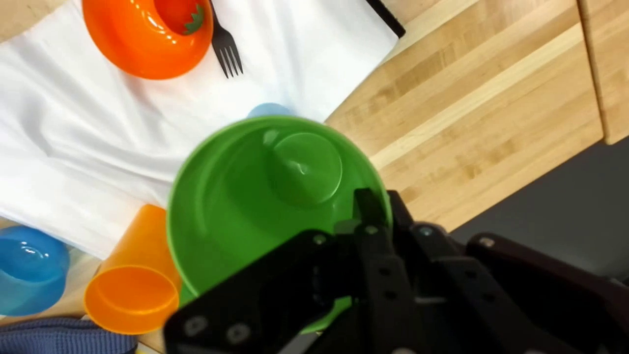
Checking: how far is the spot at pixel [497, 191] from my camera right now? 58.3 centimeters
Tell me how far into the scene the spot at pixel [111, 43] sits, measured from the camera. 36.8 centimeters
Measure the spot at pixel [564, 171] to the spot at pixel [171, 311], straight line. 198.2 centimeters
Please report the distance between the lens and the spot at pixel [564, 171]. 178.9 centimeters
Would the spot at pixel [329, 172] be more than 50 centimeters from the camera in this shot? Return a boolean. false
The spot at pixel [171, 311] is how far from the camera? 38.8 centimeters
